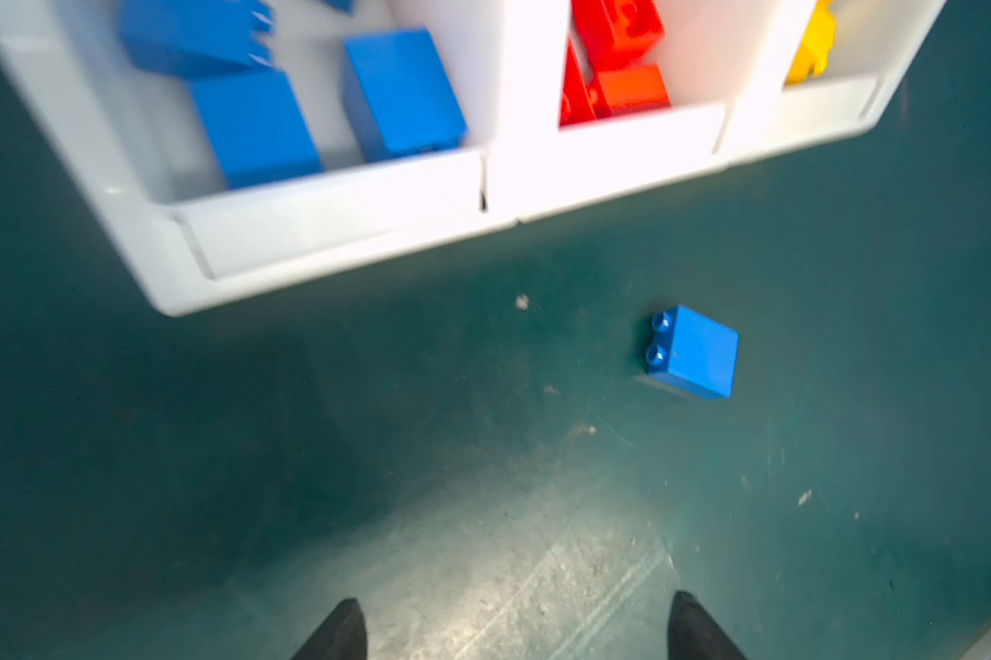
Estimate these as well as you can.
Going to the blue lego at (693, 349) after the small blue brick at (257, 130), would the gripper head right or left?
a: right b: left
a
If the photo were read like a map with north at the top, which of the blue lego at (693, 349) or the small blue brick at (257, 130) would be further north?
a: the small blue brick b: the blue lego
a
If a tool must reach the small blue brick at (257, 130) from the side not facing the blue lego at (693, 349), is that left or right, from the camera's view?
a: left b: right
a
